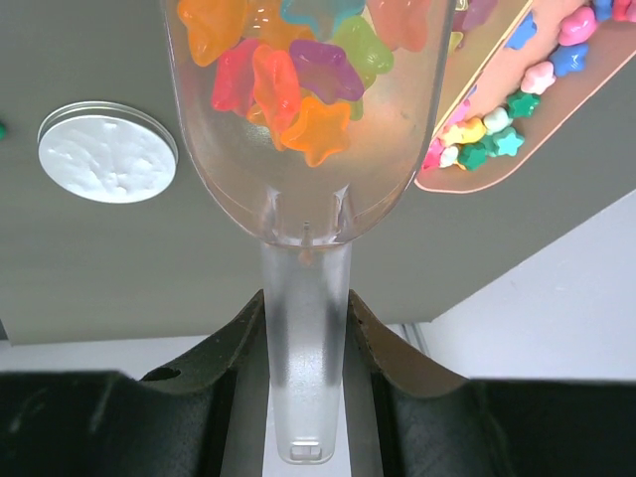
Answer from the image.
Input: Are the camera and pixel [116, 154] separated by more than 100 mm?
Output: Yes
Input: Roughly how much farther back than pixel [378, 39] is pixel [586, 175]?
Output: About 356 mm
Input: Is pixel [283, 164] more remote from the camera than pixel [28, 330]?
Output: No
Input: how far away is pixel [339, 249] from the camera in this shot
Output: About 114 mm
